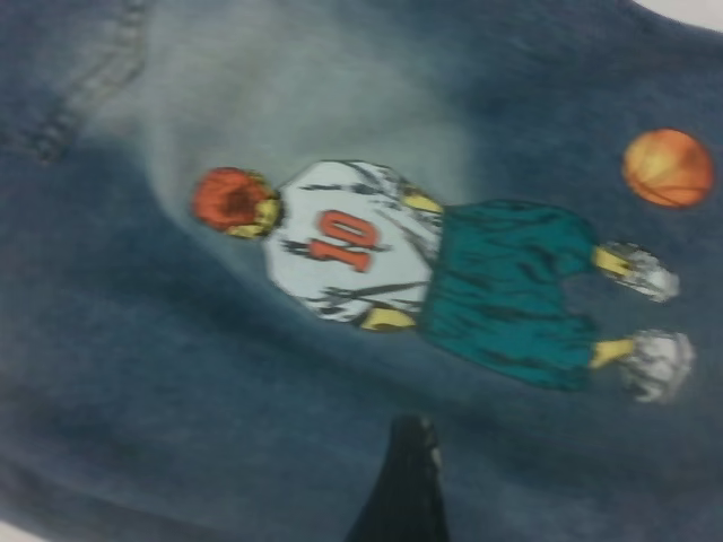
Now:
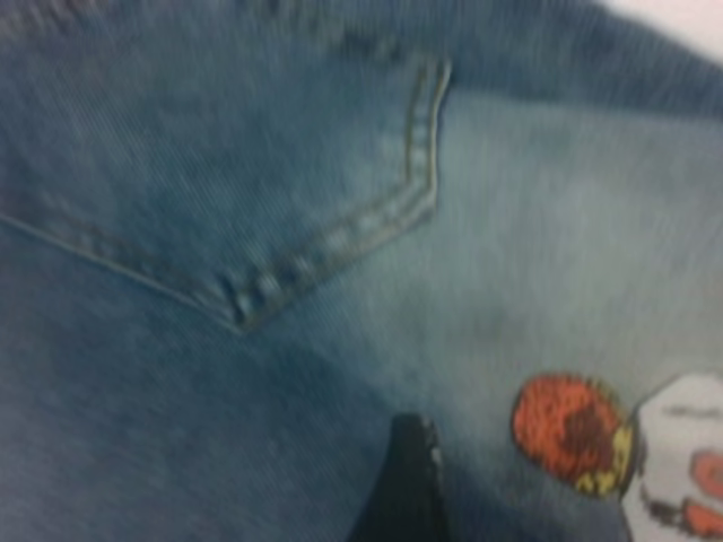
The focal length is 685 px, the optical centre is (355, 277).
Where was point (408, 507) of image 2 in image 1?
on the gripper
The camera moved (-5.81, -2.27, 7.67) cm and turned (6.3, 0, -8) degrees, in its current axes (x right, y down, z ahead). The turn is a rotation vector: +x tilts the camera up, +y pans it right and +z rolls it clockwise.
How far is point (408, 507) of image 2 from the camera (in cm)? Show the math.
Same point in image 1: it moves with the camera, so can't triangulate
Estimated depth ≈ 9.2 cm
